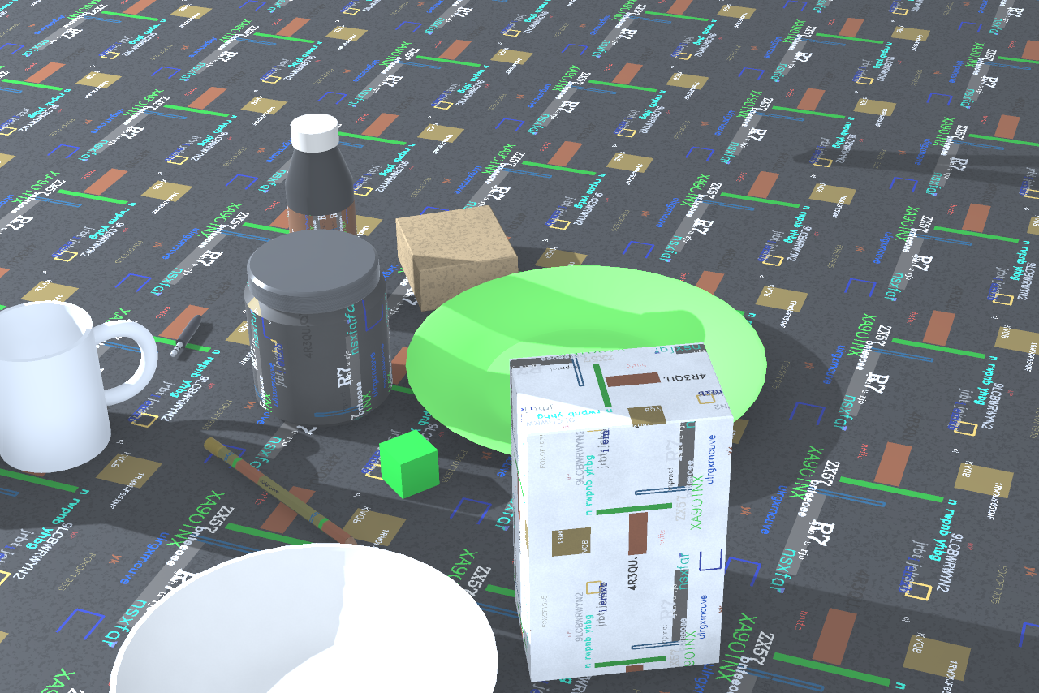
[request] Tell me the distance between point (919,166) and the jar at pixel (318,328).
[reply] Just about 0.545 m.
[request] Work out how far the box at pixel (619,509) is from the camera's viewpoint.
[reply] The depth is 0.849 m.
[request] Where along the depth axis is point (95,23), counting from the camera?
[reply] Approximately 1.629 m.
[request] Depth of the jar at pixel (318,328) from the viewer?
[reply] Roughly 1.046 m from the viewpoint.
[request] Which sits further from the lens, the pencil at pixel (278,492) or point (556,305)?
[reply] Point (556,305) is further.
[request] distance from camera to point (369,310)?
[reply] The depth is 1.060 m.
[request] What's the z-distance of the mug at pixel (60,385) from the camera?
[reply] It's roughly 1.030 m from the lens.
[request] Quick check: how far is the mug at pixel (60,385) from the pencil at pixel (278,492)?
[reply] It's about 0.140 m.
